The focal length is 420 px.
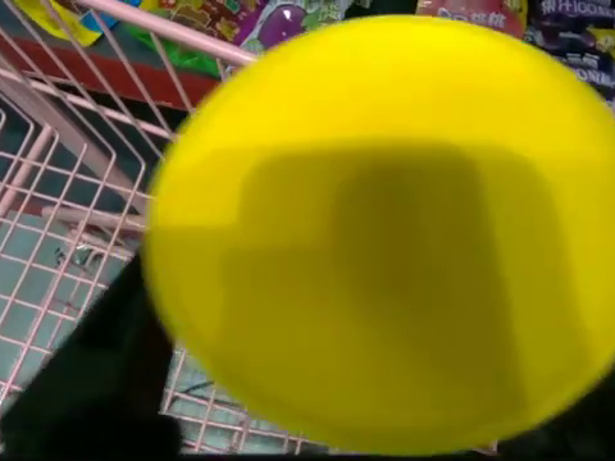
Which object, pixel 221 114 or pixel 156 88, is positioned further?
pixel 156 88

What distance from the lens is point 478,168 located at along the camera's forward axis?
0.06 m

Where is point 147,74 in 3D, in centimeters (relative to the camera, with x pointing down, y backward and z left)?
(-15.3, -41.3, 15.6)

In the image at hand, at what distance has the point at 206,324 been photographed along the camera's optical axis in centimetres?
5.2

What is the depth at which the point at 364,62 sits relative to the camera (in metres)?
0.06

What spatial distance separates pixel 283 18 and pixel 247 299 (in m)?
0.43

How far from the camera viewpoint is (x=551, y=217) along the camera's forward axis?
0.05 m

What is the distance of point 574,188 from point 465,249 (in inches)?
0.66

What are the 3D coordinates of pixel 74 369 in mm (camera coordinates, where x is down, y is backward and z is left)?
(24, -73, 41)

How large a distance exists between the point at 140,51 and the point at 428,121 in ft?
1.39

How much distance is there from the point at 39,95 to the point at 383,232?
0.31 meters

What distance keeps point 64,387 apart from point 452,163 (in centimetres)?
7.1

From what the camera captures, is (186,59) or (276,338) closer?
(276,338)

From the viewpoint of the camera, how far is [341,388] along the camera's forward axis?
0.165ft

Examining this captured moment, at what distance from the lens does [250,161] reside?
0.188 ft

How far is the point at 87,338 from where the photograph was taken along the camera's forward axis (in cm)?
7.9

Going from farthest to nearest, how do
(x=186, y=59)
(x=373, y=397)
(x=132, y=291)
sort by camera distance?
(x=186, y=59) > (x=132, y=291) > (x=373, y=397)

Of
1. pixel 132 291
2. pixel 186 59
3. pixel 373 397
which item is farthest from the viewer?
pixel 186 59

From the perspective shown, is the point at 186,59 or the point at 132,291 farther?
the point at 186,59

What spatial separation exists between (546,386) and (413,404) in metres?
0.02

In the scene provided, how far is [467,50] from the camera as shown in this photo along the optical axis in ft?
0.20

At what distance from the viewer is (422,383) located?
0.05 metres

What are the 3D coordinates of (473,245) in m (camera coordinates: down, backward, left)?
(0.002, -0.053, -0.021)
